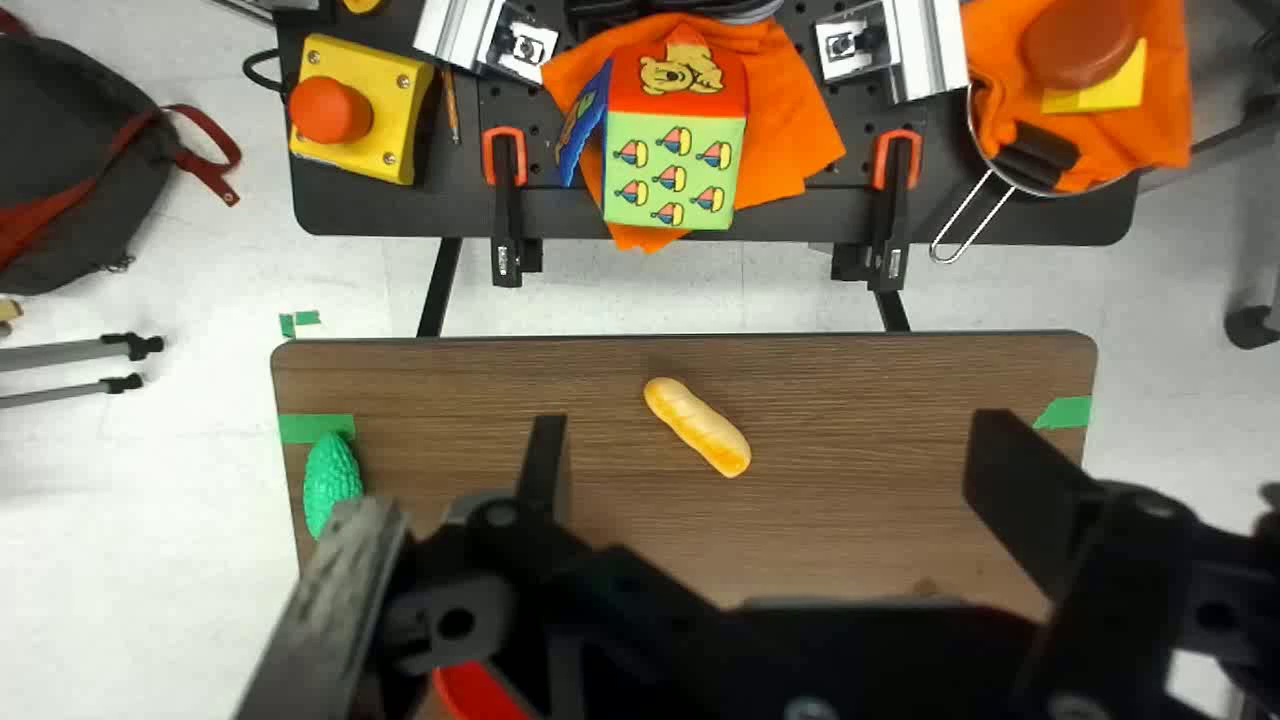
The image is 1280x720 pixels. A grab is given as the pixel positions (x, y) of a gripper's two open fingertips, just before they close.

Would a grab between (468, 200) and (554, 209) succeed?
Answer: Yes

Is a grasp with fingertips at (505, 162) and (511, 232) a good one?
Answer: No

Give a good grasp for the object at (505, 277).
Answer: [[482, 209], [536, 207]]

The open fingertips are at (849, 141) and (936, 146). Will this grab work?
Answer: No

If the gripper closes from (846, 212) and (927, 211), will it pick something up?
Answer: Yes

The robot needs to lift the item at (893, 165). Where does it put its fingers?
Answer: [[857, 209], [917, 214]]

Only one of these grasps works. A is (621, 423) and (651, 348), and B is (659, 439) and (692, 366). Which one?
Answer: B

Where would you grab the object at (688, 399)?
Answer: [[675, 443], [720, 394]]

